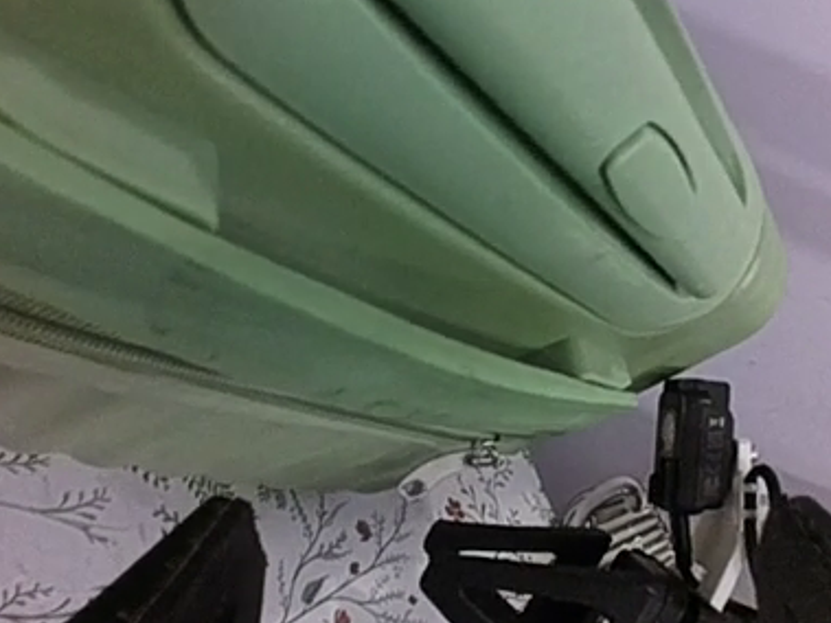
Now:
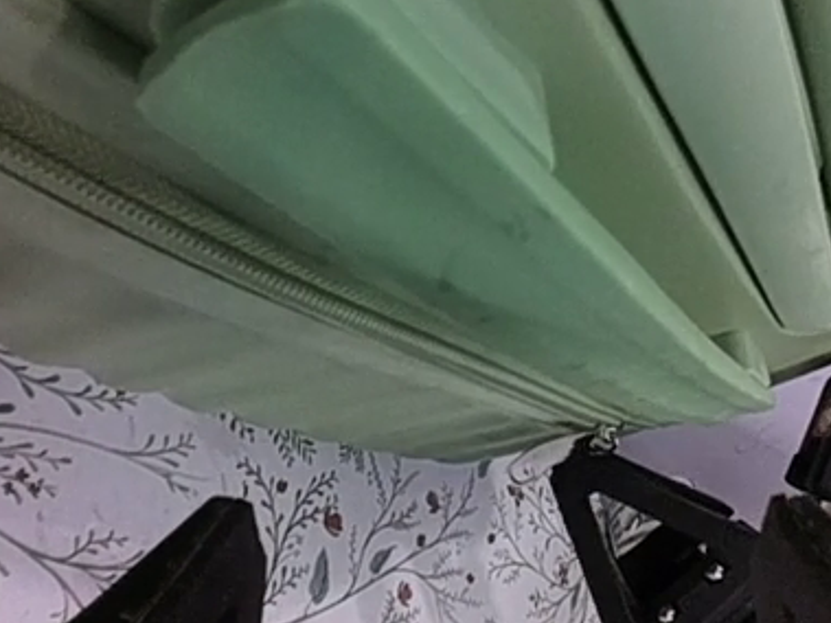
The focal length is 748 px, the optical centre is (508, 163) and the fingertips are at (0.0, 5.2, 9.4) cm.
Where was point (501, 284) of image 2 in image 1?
[207, 327]
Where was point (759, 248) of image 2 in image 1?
[536, 261]
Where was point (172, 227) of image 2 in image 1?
out of view
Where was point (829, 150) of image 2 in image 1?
[558, 162]
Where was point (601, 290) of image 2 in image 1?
[307, 325]
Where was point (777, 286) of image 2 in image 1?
[583, 292]
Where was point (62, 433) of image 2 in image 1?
out of view
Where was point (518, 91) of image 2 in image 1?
[170, 163]
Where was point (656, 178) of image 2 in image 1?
[389, 215]
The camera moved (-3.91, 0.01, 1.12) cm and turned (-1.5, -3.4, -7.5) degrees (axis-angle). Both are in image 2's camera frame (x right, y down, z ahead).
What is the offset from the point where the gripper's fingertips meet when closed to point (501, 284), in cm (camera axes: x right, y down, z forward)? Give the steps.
Match in image 1: (207, 327)
Lens distortion: too large to triangulate
Estimated depth ≈ 9.9 cm
Right of the camera = (x − centre x) × depth / focal length = (501 − 508) × 9.9 / 748 = -0.1 cm
Down from the camera = (y − centre y) × depth / focal length = (284 − 163) × 9.9 / 748 = 1.6 cm
From the fingertips = (right, down, depth) − fingertips = (-0.1, 1.6, 9.9) − (0.0, 5.2, 9.4) = (-0.1, -3.6, 0.5) cm
If I closed now, would that point be between the fingertips? no
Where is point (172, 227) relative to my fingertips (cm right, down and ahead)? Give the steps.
Match in image 1: out of view, so can't triangulate
Estimated depth ≈ 9.9 cm
Right of the camera ≈ -4.8 cm
Down from the camera ≈ 0.9 cm
From the fingertips = (right, down, depth) − fingertips = (-4.8, 0.9, 9.9) − (0.0, 5.2, 9.4) = (-4.8, -4.3, 0.5) cm
If I closed now, would that point be between the fingertips? no
